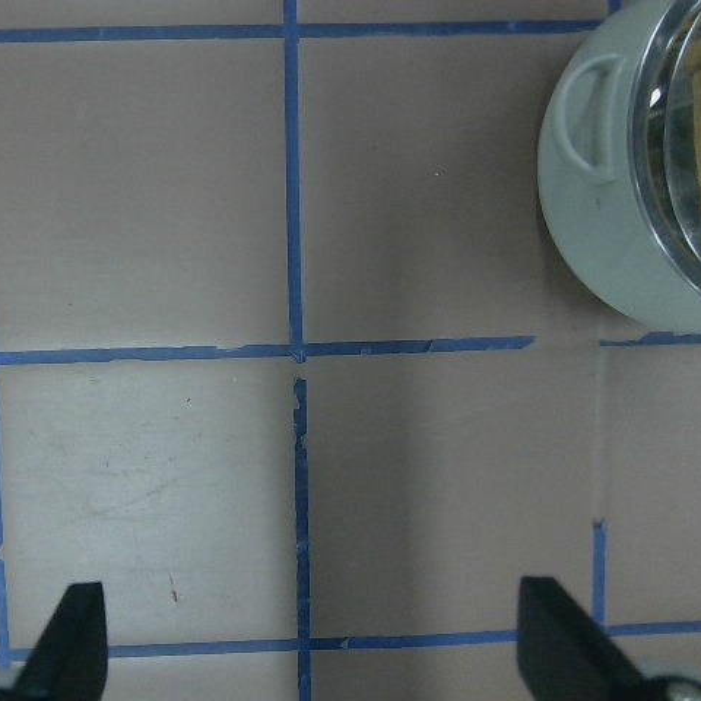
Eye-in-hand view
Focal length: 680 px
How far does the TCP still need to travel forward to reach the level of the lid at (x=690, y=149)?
23.2cm
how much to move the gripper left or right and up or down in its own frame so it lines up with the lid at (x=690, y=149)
23.2cm right; 14.8cm up
